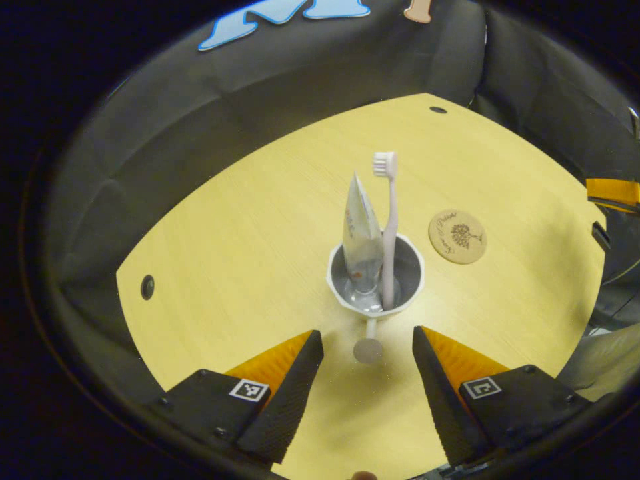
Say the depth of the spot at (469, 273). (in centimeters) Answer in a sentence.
From the lens, the spot at (469, 273) is about 22.3 centimetres away.
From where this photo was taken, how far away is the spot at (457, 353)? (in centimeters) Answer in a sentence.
The depth of the spot at (457, 353) is 8.5 centimetres.
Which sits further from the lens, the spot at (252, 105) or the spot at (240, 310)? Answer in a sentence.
Looking at the spot at (240, 310) and the spot at (252, 105), the one further back is the spot at (252, 105).
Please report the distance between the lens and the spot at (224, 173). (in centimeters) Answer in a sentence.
Looking through the camera, the spot at (224, 173) is about 41.7 centimetres away.
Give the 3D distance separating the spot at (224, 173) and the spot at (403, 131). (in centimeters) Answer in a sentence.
The 3D distance between the spot at (224, 173) and the spot at (403, 131) comes to 40.9 centimetres.
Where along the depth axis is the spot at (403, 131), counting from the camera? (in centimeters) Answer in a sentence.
Along the camera's viewing axis, the spot at (403, 131) is 39.7 centimetres out.
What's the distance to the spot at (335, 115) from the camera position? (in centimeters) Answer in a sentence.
The spot at (335, 115) has a depth from the camera of 47.1 centimetres.
